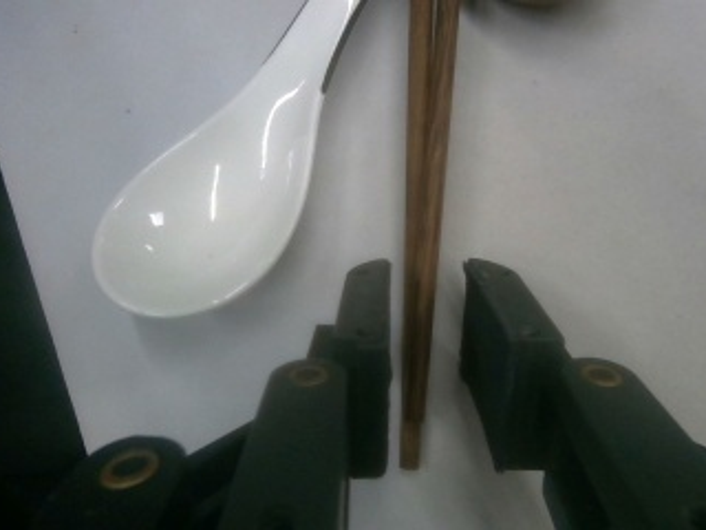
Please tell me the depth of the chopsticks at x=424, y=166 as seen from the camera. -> 11.9 centimetres
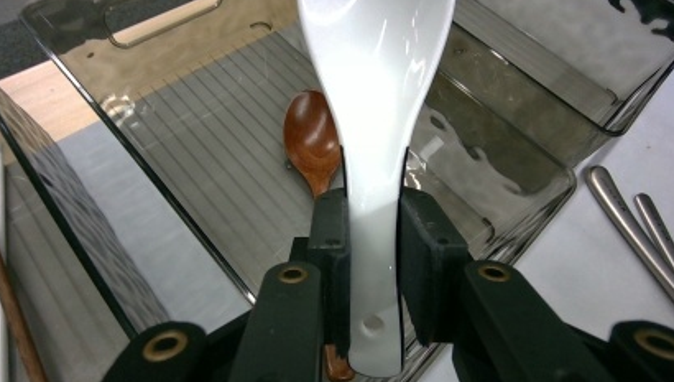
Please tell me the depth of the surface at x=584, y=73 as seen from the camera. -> 31.4 centimetres
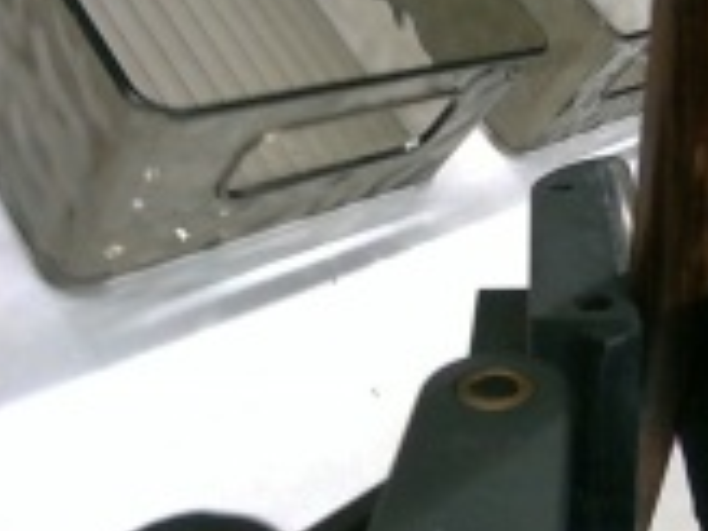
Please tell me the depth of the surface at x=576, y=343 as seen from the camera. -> 7.7 centimetres
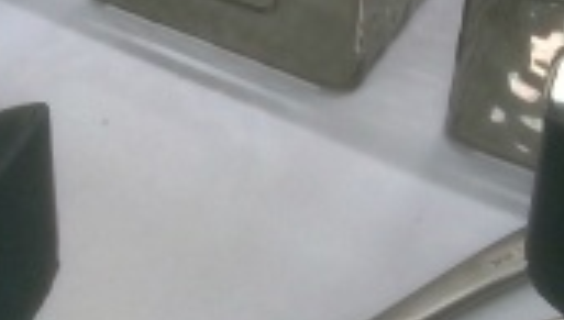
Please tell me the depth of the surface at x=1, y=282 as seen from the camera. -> 7.7 centimetres
